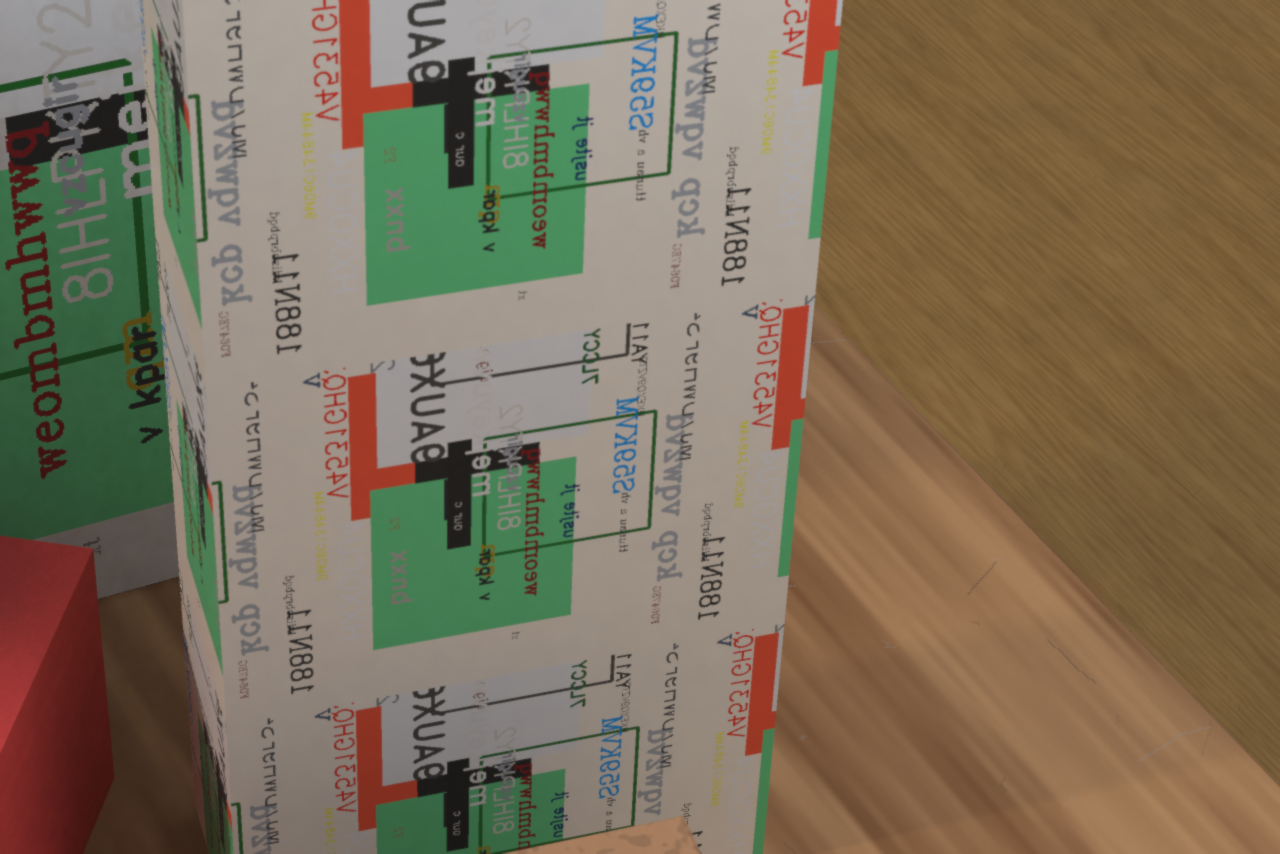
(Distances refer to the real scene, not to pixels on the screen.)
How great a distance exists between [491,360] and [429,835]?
0.300 feet

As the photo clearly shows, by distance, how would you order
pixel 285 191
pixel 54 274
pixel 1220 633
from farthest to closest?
pixel 1220 633 → pixel 54 274 → pixel 285 191

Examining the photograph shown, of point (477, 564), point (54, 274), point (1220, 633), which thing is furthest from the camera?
point (1220, 633)

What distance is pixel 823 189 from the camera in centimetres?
42.5

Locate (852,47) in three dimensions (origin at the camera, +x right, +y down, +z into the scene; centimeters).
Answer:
(16.8, -30.0, 246.1)

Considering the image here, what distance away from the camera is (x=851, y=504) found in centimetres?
58.1

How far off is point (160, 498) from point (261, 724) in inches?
3.88

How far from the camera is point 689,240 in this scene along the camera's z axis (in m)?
0.42

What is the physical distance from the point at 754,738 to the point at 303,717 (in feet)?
0.25

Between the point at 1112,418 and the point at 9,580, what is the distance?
5.506ft

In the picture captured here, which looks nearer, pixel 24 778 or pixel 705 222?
pixel 705 222

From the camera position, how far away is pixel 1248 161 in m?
2.36

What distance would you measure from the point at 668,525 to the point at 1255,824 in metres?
0.13

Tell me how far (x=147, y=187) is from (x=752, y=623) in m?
0.12

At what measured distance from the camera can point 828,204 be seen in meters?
2.29

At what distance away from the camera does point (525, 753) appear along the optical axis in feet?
1.56

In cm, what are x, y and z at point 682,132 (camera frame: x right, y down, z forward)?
(0.6, -3.9, 41.2)

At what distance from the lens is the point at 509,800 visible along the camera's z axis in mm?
481

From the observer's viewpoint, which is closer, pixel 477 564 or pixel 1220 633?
pixel 477 564

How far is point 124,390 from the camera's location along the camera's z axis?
0.53 metres

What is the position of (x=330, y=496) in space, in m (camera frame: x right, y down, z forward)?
(-0.043, 0.010, 0.432)

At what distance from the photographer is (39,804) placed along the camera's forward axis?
1.560 ft
